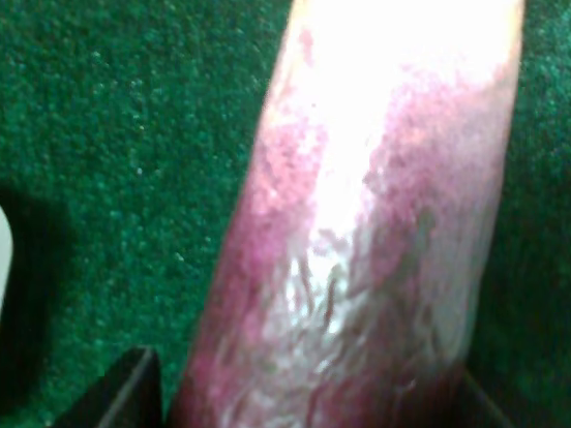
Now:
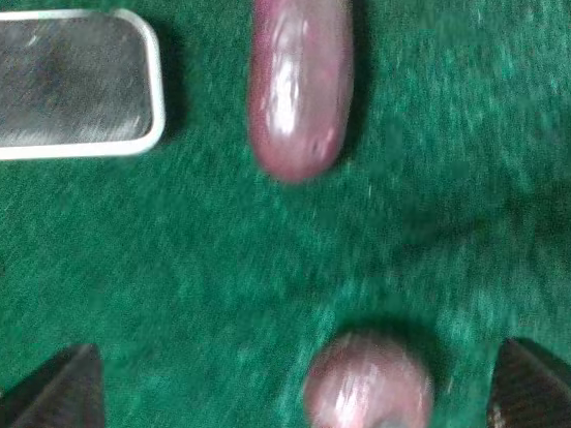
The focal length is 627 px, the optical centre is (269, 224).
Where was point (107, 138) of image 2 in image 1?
out of view
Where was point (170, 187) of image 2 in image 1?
out of view
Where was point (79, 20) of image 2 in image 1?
out of view
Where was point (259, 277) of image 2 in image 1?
out of view
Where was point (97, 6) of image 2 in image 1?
out of view
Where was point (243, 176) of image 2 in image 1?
out of view
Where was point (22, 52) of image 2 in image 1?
out of view
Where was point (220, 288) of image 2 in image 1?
out of view
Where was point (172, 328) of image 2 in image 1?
out of view
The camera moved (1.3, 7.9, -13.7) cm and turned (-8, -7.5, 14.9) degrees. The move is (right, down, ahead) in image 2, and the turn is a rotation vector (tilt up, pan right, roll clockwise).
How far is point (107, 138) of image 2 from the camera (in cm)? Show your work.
Match in image 1: out of view, so can't triangulate
Depth ≈ 27.1 cm
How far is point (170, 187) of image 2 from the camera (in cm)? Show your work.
Match in image 1: out of view, so can't triangulate
Depth ≈ 30.3 cm
